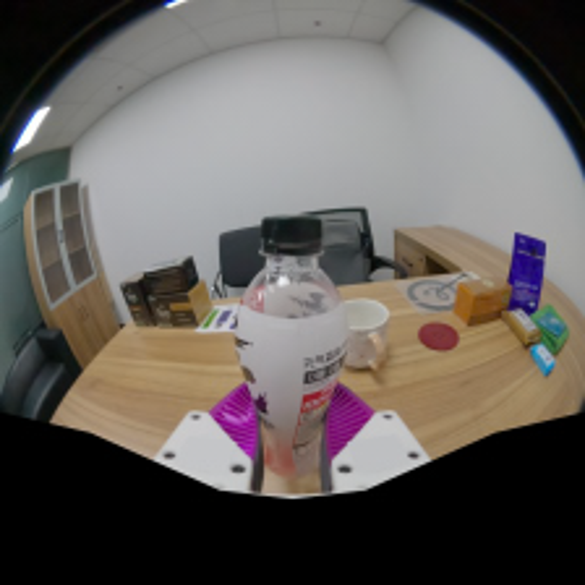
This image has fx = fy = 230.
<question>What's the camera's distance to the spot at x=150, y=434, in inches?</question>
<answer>That's 9.8 inches.</answer>
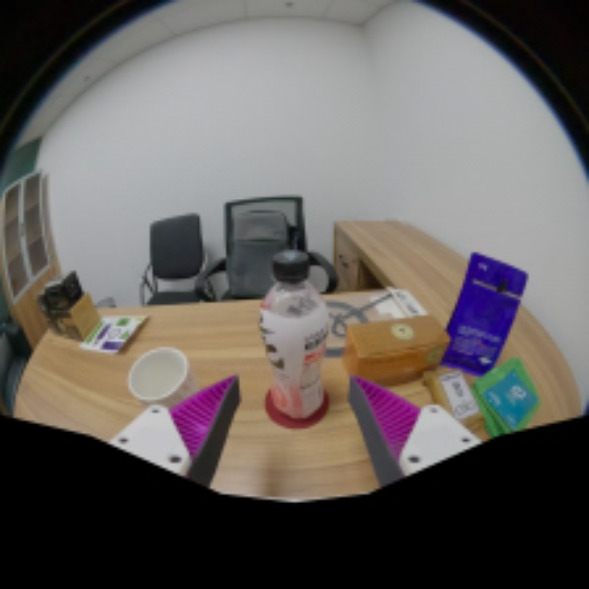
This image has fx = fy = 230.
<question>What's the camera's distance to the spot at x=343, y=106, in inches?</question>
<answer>That's 44.3 inches.</answer>
